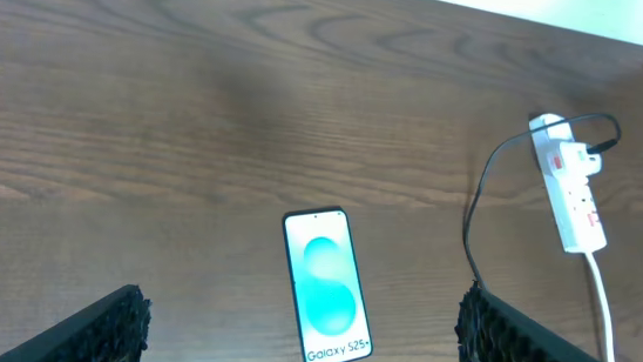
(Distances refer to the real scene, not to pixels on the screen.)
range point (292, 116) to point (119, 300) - 40 centimetres
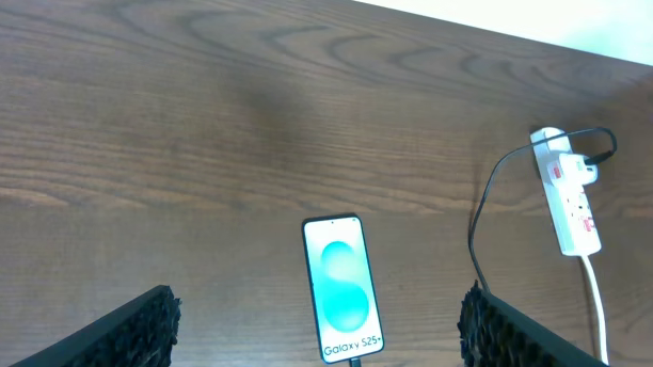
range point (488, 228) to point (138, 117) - 48 centimetres
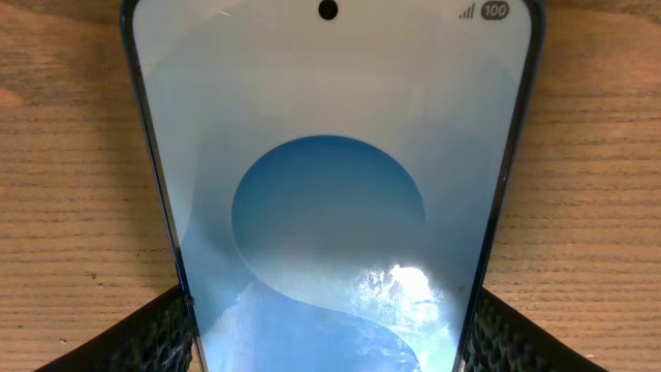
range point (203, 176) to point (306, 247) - 3 centimetres
